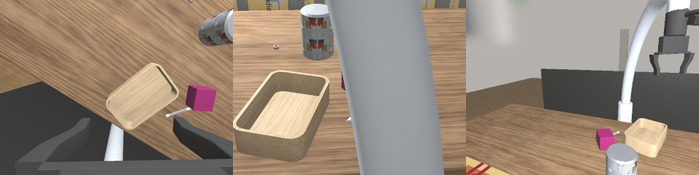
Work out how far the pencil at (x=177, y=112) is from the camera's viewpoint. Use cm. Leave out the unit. 41.2
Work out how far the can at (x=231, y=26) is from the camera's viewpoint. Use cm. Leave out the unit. 26.0
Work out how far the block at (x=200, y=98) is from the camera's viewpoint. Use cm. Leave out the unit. 35.5
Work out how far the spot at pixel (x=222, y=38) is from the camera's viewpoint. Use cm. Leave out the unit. 28.4
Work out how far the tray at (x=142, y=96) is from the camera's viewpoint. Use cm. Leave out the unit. 41.4
